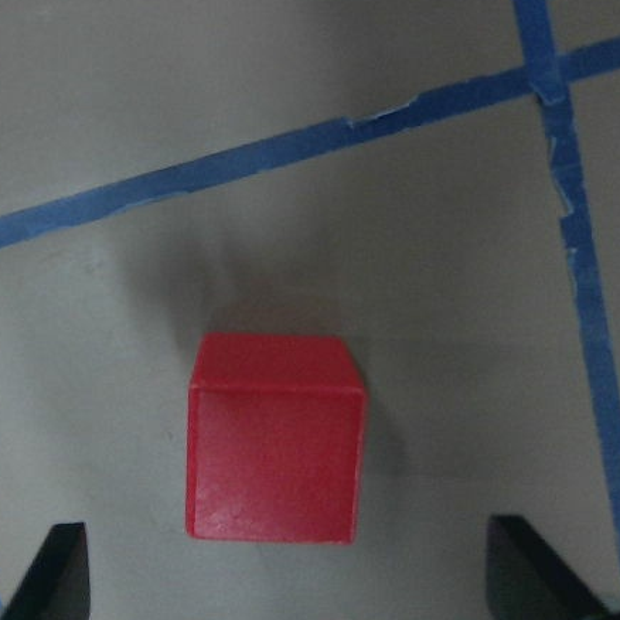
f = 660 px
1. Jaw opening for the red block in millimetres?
49 mm
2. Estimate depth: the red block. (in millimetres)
184 mm
